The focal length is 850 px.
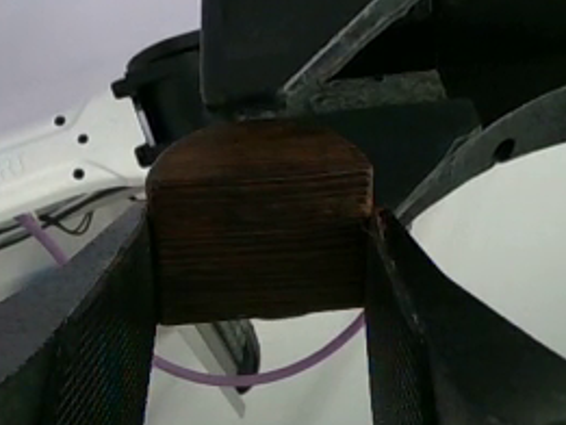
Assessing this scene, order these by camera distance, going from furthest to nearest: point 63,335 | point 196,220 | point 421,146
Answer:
1. point 421,146
2. point 196,220
3. point 63,335

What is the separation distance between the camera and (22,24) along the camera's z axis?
783mm

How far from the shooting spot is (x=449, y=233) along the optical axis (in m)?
1.157

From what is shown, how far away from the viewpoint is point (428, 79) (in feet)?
0.669

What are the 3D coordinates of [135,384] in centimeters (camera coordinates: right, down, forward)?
(-2.0, 2.3, 11.9)

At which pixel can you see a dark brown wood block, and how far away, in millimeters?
(261,217), 133 millimeters

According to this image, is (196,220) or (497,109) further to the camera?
(497,109)

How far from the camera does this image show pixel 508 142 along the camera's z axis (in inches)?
8.35

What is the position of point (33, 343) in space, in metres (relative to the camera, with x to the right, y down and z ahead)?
(-0.025, 0.013, 0.086)

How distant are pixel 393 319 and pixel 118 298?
0.117 ft

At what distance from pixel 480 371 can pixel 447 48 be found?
0.490 feet

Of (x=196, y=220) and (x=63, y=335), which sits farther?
(x=196, y=220)

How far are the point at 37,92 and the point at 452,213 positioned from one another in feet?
1.851

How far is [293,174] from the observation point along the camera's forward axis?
13.0cm

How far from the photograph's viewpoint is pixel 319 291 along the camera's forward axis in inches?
5.55

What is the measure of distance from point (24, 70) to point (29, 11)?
6.4 cm

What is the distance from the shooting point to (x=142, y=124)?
0.535 m

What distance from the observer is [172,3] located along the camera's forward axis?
0.819 m
